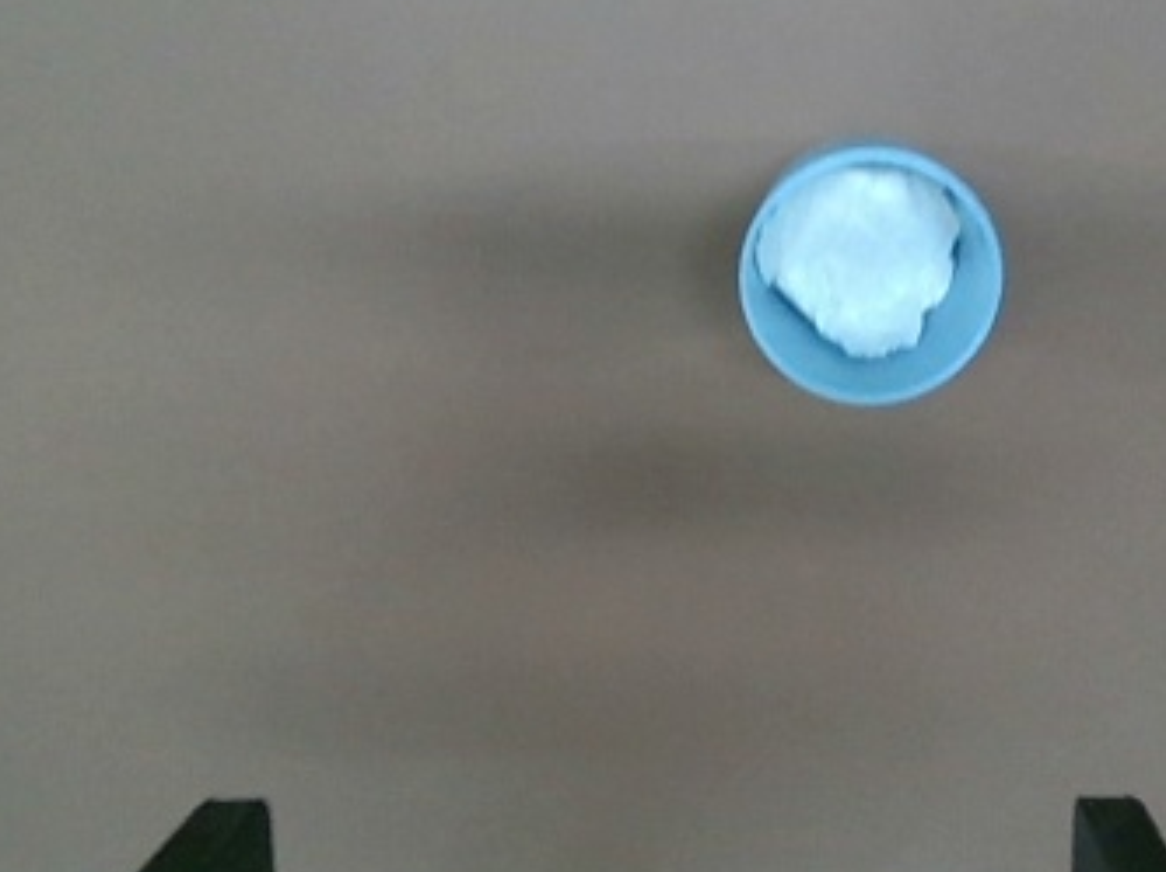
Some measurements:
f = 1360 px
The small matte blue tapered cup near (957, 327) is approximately 9 cm in width.
